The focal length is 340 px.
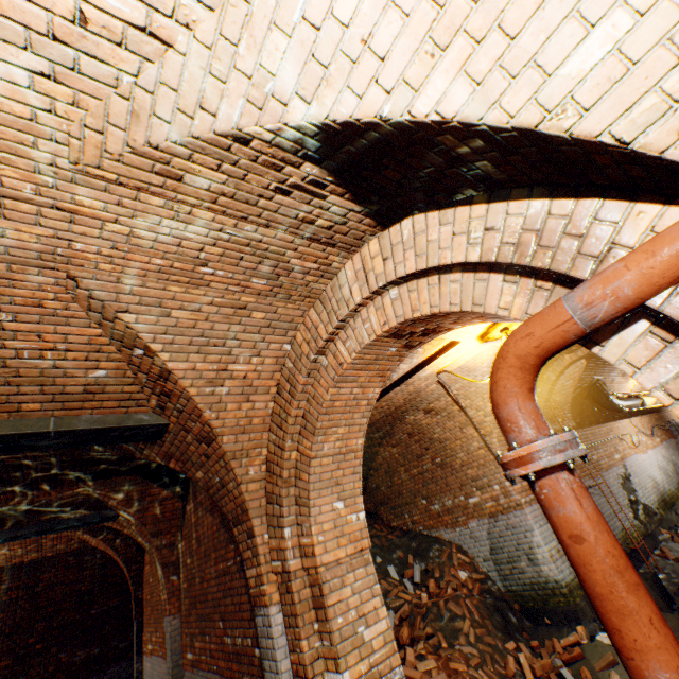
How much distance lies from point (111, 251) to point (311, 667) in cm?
390

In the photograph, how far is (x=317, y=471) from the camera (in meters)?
3.58

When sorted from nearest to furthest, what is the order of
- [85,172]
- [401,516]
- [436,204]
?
1. [85,172]
2. [436,204]
3. [401,516]

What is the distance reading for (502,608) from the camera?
6496 mm

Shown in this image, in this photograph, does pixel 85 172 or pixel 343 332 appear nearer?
pixel 85 172

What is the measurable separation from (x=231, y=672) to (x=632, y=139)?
6.75 m

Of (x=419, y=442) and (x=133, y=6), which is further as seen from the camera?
(x=419, y=442)

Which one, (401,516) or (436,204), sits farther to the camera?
(401,516)

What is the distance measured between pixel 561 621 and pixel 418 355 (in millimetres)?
5491

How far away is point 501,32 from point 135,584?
13867 millimetres

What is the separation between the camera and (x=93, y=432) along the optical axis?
3576 millimetres

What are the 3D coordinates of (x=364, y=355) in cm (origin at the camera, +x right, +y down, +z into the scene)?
(23, 15, 316)

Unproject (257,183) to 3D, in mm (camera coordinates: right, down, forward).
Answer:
(-514, -978, 2121)

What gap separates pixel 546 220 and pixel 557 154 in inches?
12.6

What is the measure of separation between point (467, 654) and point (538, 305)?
628 cm

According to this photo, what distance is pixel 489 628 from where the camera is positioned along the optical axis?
5.95 meters

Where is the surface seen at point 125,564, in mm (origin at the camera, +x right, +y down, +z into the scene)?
(-6312, 6656, 10023)

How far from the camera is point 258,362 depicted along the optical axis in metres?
3.70

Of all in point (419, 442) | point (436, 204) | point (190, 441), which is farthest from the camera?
point (419, 442)

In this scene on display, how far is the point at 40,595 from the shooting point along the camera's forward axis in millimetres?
9172

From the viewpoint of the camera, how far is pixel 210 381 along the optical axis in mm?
3492

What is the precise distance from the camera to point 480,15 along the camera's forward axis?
123 centimetres

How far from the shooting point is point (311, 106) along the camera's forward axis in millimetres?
1571
